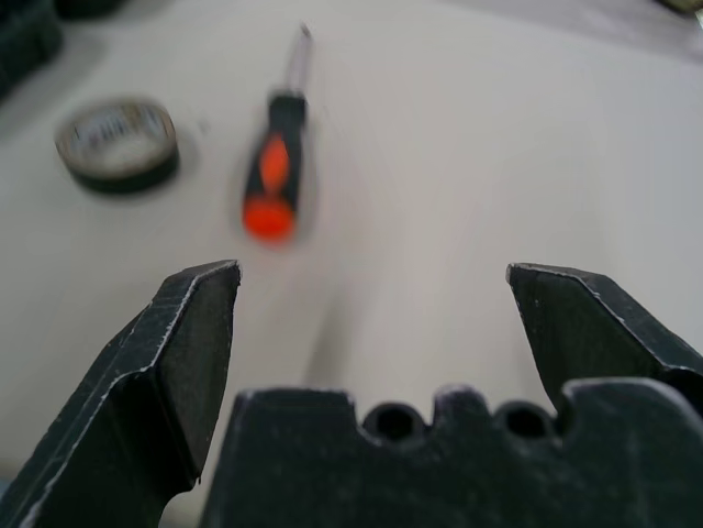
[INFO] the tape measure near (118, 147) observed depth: 0.193 m
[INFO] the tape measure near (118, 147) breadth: 0.048 m
